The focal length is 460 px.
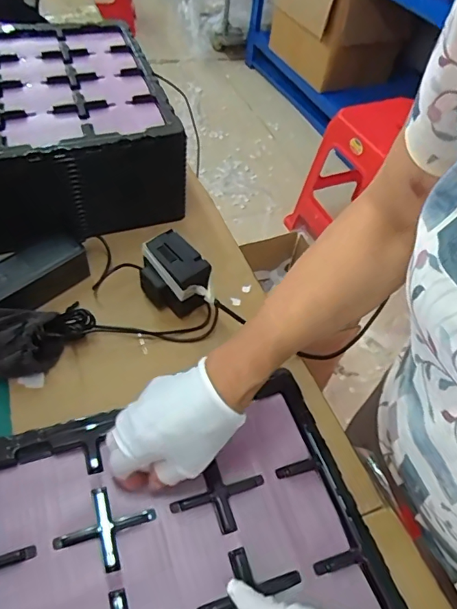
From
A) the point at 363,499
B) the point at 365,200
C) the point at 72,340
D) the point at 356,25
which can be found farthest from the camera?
the point at 356,25

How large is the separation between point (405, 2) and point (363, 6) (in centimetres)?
16.5

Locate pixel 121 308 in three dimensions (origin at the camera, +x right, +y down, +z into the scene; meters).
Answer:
(-0.134, 0.004, 0.558)

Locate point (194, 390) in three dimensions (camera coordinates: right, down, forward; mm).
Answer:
(-30, 73, 390)

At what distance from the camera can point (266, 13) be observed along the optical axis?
2236 millimetres

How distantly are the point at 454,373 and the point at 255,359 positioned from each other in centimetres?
16.4

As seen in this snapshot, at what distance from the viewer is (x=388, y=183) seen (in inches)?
15.21

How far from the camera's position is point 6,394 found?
479 mm

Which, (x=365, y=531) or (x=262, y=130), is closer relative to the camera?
(x=365, y=531)

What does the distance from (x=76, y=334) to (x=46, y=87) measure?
358mm

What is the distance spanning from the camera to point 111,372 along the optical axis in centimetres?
50.4

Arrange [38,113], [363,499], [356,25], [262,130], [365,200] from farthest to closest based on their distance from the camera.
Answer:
1. [262,130]
2. [356,25]
3. [38,113]
4. [363,499]
5. [365,200]

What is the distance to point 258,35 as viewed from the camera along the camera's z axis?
7.588ft

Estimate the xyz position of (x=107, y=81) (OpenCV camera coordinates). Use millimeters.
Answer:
(-173, -318, 627)

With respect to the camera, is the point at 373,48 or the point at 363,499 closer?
the point at 363,499

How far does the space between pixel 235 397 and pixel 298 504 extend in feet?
0.485

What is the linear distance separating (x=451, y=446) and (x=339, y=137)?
1.323m

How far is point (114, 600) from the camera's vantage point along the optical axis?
0.369 metres

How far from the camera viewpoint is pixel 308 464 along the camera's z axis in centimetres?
45.2

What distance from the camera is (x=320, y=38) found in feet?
5.740

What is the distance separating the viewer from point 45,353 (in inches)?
19.39

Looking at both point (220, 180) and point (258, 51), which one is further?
point (258, 51)

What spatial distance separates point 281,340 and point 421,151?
0.573 ft
